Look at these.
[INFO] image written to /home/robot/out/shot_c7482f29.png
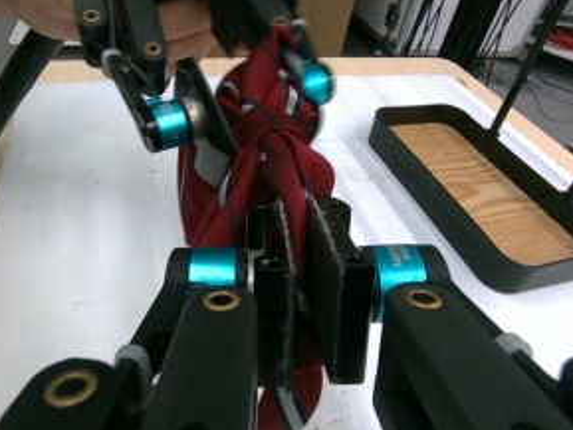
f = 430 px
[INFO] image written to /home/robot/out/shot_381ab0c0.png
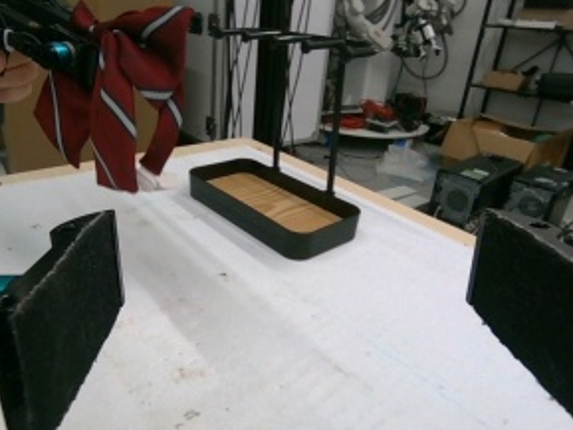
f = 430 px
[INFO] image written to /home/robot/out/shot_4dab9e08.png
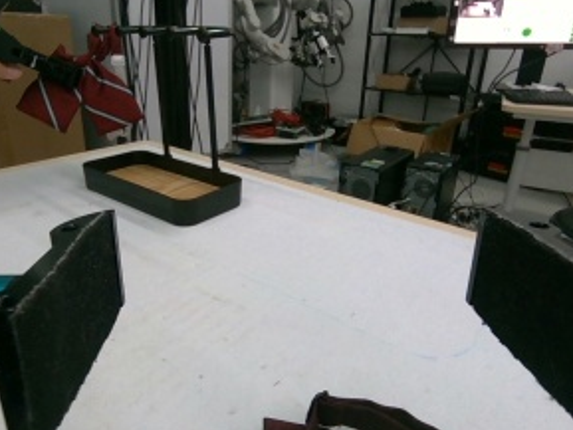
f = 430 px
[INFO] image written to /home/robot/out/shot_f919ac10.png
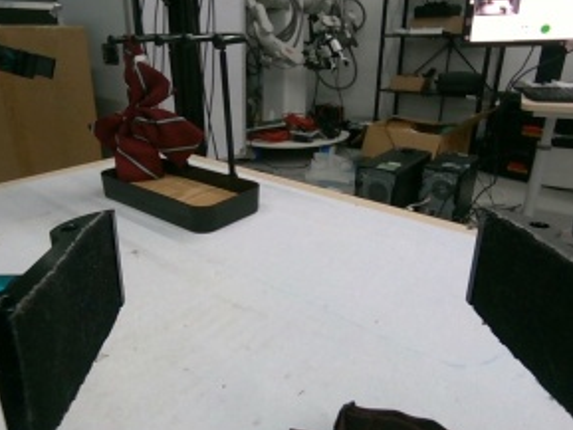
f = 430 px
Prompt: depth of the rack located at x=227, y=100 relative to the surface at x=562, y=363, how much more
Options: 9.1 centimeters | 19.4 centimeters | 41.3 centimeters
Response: 41.3 centimeters

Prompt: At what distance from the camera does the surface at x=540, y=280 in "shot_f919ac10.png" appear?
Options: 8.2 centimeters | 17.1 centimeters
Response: 8.2 centimeters

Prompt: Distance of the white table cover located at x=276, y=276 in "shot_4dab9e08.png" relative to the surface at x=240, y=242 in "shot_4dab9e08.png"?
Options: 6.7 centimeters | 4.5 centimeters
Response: 6.7 centimeters

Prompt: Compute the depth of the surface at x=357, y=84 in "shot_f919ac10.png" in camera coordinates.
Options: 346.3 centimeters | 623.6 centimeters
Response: 346.3 centimeters

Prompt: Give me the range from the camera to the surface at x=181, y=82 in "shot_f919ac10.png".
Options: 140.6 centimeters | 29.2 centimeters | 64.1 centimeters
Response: 140.6 centimeters

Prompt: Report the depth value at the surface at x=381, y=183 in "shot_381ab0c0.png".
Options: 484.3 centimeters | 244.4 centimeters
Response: 244.4 centimeters

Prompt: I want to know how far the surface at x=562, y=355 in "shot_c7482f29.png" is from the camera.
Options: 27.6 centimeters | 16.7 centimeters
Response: 27.6 centimeters

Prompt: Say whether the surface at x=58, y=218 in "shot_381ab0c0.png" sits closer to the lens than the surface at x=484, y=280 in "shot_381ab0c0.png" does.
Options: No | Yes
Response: No

